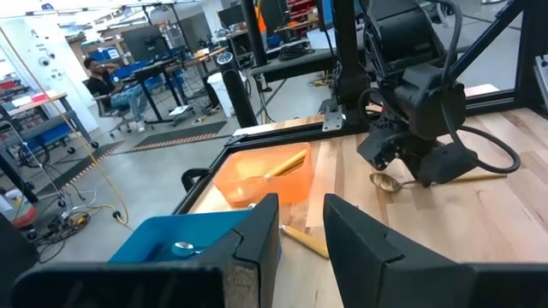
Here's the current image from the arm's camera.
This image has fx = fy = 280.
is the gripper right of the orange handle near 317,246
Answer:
no
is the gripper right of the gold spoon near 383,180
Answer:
no
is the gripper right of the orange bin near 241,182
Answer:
yes
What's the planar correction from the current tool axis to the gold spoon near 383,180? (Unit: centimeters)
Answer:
right by 18.1 cm / down by 15.7 cm
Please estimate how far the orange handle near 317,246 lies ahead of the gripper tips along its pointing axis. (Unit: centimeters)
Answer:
approximately 24.2 cm
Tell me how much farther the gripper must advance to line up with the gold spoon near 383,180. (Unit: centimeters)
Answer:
approximately 35.8 cm
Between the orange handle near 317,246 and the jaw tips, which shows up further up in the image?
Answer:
the jaw tips
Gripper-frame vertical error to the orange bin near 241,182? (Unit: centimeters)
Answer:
down by 17.6 cm
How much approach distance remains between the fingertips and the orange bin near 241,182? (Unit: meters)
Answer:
approximately 0.392 m
